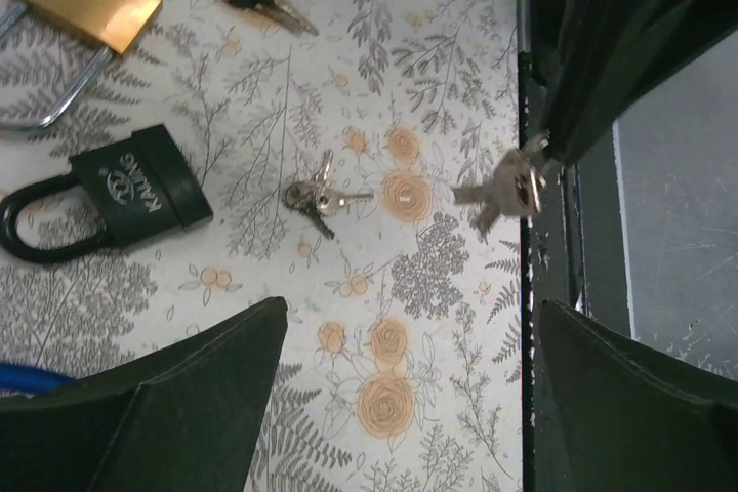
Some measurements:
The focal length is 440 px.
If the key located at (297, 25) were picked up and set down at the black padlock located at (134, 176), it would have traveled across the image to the left.
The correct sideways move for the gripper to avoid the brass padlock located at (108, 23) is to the right.
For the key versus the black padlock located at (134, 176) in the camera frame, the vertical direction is up.
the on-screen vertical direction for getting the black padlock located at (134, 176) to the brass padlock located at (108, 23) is up
